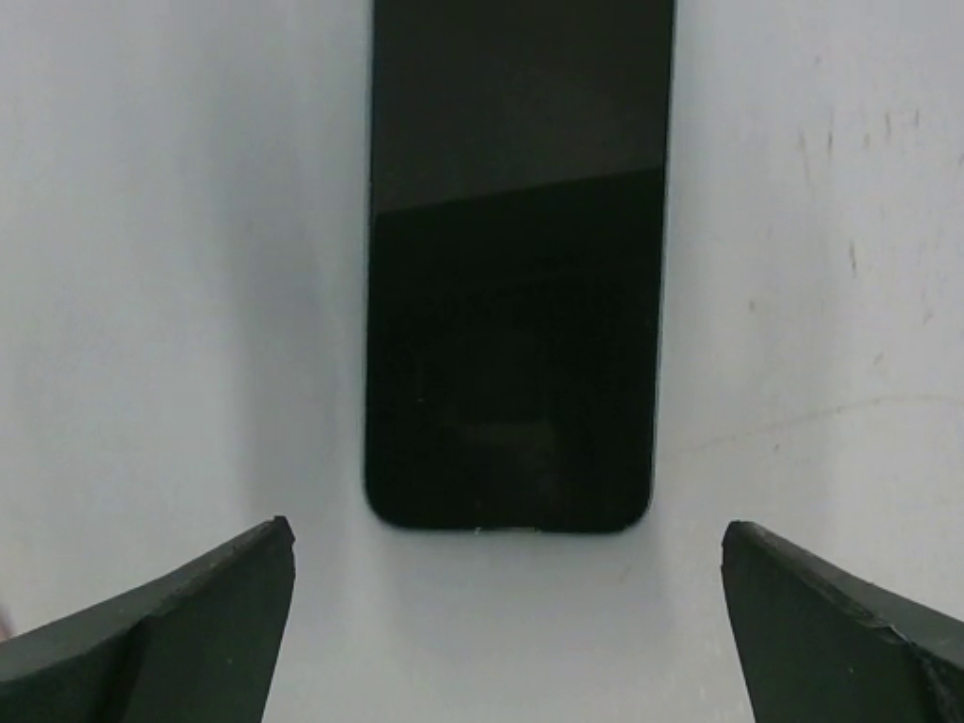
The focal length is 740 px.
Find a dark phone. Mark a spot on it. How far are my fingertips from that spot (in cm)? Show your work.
Where the fingertips would meet: pixel (506, 540), depth ≈ 14.9 cm
Dark phone: pixel (518, 113), depth ≈ 16.6 cm
Ahead = object depth - fingertip depth = 16.6 - 14.9 = 1.7 cm
Right of the fingertips ≈ 0.3 cm
Down from the fingertips ≈ -9.5 cm
Total distance = √(ahead² + right² + down²) = √(1.7² + 0.3² + (-9.5)²) = 9.7 cm
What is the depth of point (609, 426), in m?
0.180
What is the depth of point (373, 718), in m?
0.192
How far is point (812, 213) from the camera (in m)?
0.177
